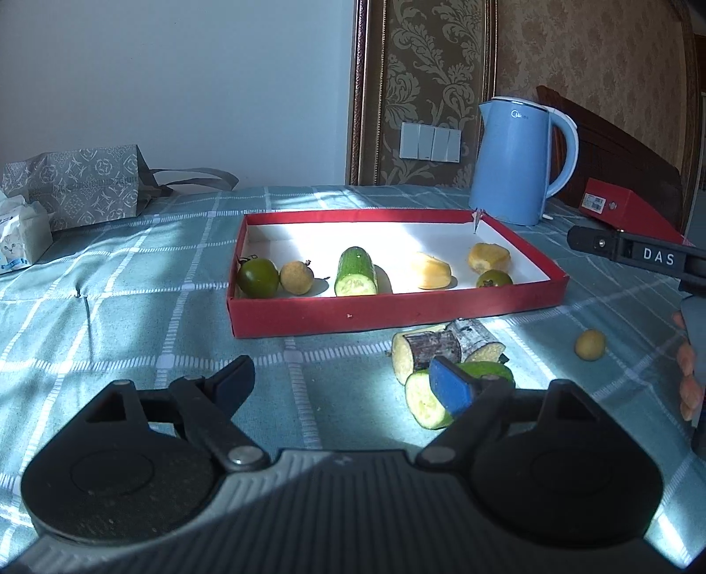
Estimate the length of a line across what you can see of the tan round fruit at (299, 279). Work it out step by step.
Real size ≈ 2.9 cm
Endpoints: (280, 272), (313, 284)
Size in pixels = √((313 - 280)² + (284 - 272)²) = 35 px
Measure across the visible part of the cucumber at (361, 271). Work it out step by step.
Real size ≈ 3.0 cm
Endpoints: (337, 271), (374, 271)
Size in pixels = 374 - 337 = 37 px
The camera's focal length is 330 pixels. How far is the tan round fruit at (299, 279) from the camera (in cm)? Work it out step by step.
Depth = focal length · real size / size in pixels = 330 · 2.9 / 35 = 27.3 cm
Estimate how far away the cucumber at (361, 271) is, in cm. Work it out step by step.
Depth = focal length · real size / size in pixels = 330 · 3.0 / 37 = 26.8 cm
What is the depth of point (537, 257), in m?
0.322
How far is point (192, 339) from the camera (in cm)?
22.0
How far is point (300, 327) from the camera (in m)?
0.231
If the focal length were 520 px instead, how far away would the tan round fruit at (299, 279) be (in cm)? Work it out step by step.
Depth = focal length · real size / size in pixels = 520 · 2.9 / 35 = 43.1 cm
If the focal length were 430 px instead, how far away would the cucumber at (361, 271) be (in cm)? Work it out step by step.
Depth = focal length · real size / size in pixels = 430 · 3.0 / 37 = 34.9 cm
